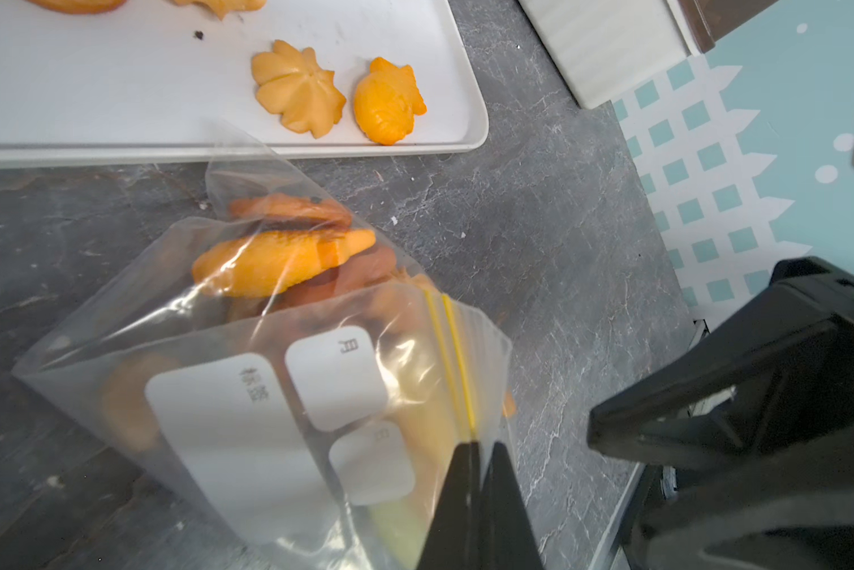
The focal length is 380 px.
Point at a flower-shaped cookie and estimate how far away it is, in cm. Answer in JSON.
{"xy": [299, 94], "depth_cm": 17.5}
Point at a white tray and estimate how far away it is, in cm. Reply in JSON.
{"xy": [50, 86], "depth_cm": 12.0}
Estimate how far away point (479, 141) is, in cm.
26.4
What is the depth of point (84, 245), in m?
0.118
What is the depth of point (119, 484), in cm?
10.9
